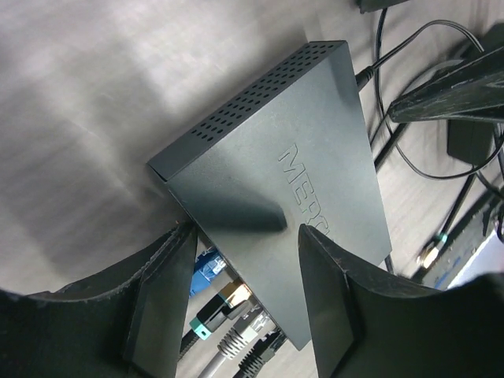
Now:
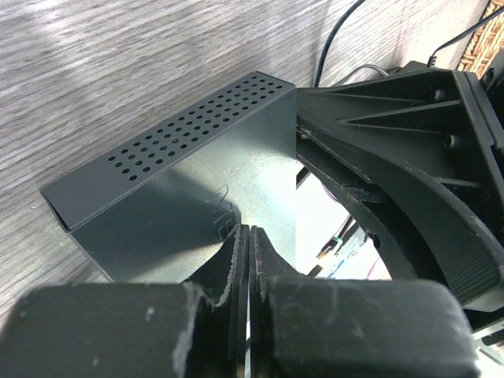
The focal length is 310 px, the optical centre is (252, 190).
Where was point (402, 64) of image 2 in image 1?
[485, 27]
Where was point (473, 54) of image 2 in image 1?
out of view
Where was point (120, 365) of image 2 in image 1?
on the gripper
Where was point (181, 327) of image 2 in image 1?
on the gripper
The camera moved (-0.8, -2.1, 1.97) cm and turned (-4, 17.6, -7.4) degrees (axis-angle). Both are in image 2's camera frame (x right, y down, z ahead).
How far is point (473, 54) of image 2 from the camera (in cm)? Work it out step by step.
Match in image 1: out of view, so can't triangulate
Estimated depth ≈ 40.2 cm
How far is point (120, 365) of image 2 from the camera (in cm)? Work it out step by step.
Match in image 1: it moves with the camera, so can't triangulate
Estimated depth ≈ 2.9 cm
